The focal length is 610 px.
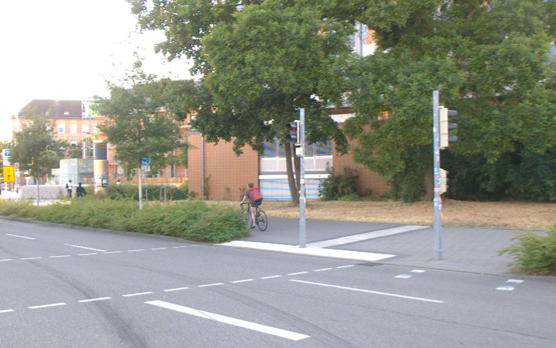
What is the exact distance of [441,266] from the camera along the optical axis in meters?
12.0

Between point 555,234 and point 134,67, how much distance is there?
1559 cm

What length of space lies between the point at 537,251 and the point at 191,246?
927 centimetres

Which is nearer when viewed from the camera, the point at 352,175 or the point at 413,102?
the point at 413,102

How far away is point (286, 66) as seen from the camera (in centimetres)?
2145

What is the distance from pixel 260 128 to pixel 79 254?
533 inches

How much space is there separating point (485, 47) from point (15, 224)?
2168cm

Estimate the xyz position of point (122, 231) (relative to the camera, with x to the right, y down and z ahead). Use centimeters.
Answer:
(-558, 198, 2173)

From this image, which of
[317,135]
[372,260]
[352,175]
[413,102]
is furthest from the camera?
[352,175]

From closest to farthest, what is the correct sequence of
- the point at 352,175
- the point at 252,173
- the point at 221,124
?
the point at 221,124 → the point at 352,175 → the point at 252,173

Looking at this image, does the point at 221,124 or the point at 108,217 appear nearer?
the point at 108,217

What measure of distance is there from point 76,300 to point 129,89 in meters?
14.9

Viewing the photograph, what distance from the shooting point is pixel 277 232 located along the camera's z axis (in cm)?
1956

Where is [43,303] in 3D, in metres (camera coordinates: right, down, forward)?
(-3.25, 1.71, 8.37)

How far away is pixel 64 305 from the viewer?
8239mm

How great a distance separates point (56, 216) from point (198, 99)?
26.1ft

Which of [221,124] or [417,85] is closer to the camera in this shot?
[417,85]

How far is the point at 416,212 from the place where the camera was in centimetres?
2285

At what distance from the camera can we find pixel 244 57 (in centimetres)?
2161

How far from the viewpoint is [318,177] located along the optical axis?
4038 centimetres

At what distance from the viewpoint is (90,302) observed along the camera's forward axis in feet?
28.0

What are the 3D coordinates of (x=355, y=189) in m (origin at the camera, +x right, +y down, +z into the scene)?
(4.95, 0.93, 38.47)

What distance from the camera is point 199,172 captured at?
45.5m
